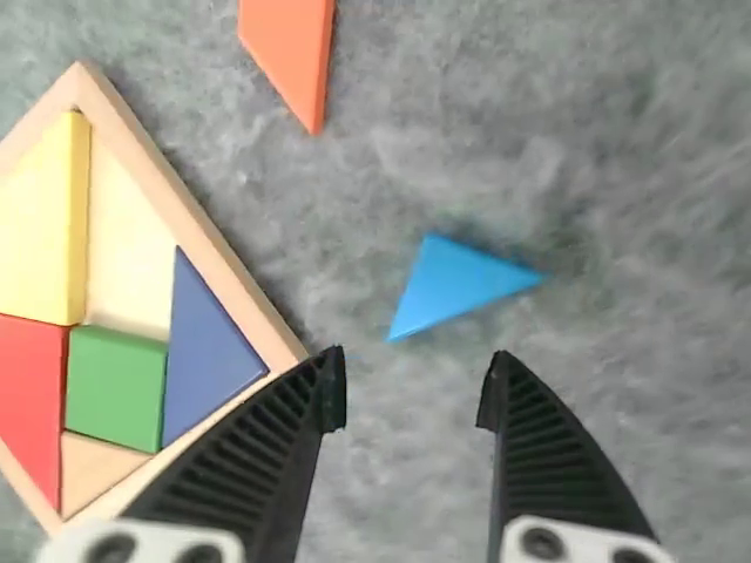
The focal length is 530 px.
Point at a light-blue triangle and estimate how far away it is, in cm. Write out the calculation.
Position in the image: (459, 286)
Opposite edges: (435, 233), (466, 313)
Apparent span = √((466 - 435)² + (313 - 233)²) = 86 px
True span ≈ 2.4 cm
Depth = focal length · true span / apparent span = 530 · 2.4 / 86 = 14.8 cm
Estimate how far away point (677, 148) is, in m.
0.137
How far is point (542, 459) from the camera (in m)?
0.091
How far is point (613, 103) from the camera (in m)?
0.140
